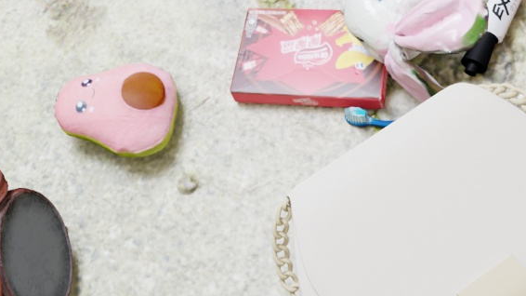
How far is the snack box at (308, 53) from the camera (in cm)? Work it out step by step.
Edge pixels: (234, 68), (388, 75)
Actual size ≈ 13.5 cm
Size in the image = sqrt((388 - 234)^2 + (75 - 68)^2) = 154 px
Focal length ≈ 850 px
Distance = focal length * actual size / size in the image = 850 * 13.5 / 154 = 74.5 cm
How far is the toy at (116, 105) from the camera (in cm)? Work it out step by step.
Edge pixels: (54, 109), (178, 109)
Actual size ≈ 10.8 cm
Size in the image = 178 - 54 = 124 px
Distance = focal length * actual size / size in the image = 850 * 10.8 / 124 = 74.0 cm
